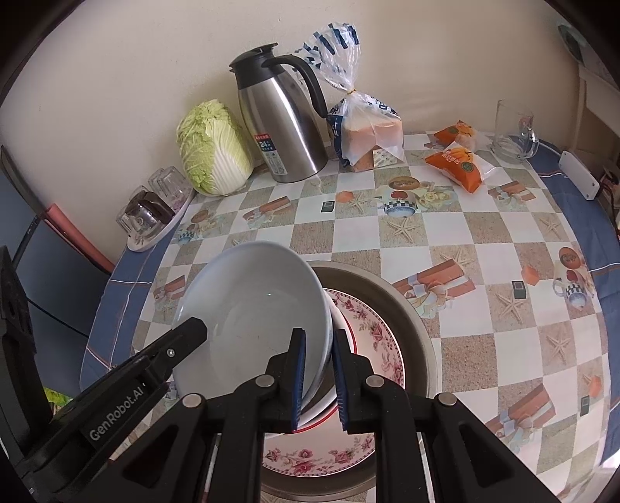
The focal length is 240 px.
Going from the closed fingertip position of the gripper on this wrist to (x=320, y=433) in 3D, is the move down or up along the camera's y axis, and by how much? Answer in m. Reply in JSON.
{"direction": "down", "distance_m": 0.112}

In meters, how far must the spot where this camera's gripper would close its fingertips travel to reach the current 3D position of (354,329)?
0.104

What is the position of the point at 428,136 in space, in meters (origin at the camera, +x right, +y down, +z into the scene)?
(0.250, -0.299, 0.417)

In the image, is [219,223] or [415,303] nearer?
[415,303]

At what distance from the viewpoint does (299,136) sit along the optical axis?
0.379 m

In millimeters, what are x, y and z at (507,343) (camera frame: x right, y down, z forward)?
(216, 79, 192)

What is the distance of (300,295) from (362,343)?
0.349 ft

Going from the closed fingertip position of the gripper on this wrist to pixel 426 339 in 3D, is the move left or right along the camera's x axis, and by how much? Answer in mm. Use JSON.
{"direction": "right", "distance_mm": 92}

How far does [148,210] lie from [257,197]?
299 millimetres

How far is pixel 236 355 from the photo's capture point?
0.152 metres

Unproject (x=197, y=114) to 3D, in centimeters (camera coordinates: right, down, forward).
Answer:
(-22.5, -30.4, 34.0)

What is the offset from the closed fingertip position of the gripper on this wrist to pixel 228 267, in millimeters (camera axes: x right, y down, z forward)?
(-61, -40, 29)

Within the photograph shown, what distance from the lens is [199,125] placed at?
33.9cm

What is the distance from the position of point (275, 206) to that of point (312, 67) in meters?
0.262

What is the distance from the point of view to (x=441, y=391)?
19.6cm

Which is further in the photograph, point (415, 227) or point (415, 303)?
point (415, 227)

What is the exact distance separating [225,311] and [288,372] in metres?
0.097

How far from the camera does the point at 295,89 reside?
324 millimetres

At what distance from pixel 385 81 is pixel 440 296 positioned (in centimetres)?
43.8

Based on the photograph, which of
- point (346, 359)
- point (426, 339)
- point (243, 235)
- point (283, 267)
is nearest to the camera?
point (346, 359)

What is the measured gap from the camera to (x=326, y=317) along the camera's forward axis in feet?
0.371

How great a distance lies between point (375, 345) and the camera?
0.206m

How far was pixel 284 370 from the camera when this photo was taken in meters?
0.086

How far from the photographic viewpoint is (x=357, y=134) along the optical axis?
326mm

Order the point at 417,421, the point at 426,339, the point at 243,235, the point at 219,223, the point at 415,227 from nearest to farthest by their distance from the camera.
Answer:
the point at 417,421
the point at 426,339
the point at 415,227
the point at 243,235
the point at 219,223

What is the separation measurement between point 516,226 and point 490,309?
0.494 feet

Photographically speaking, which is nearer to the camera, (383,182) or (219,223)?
(383,182)
